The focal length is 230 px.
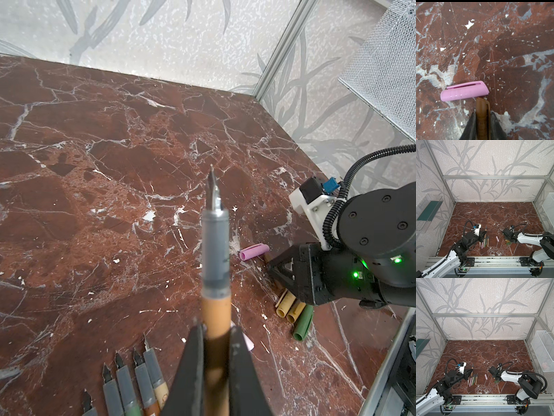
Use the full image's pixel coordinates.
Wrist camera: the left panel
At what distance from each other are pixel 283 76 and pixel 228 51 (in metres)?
0.230

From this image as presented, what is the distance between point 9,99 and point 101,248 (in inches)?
10.68

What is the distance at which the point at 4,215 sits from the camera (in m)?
0.264

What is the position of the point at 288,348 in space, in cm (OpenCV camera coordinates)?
(10.7, 17.1, 30.2)

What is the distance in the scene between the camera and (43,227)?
272mm

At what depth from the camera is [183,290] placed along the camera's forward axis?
0.962 feet

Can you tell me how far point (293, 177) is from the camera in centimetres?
58.7

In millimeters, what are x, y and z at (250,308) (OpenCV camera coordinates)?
(58, 127, 314)

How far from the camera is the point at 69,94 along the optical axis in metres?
0.424

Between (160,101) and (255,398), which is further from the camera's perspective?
(160,101)

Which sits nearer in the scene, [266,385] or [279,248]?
[266,385]

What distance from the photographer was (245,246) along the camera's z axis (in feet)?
1.247

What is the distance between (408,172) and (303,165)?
0.262 metres

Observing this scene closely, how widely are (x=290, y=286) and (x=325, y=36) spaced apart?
0.725 metres

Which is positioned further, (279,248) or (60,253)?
(279,248)

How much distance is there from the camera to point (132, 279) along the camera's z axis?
0.277 metres

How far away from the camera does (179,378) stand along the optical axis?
0.223ft
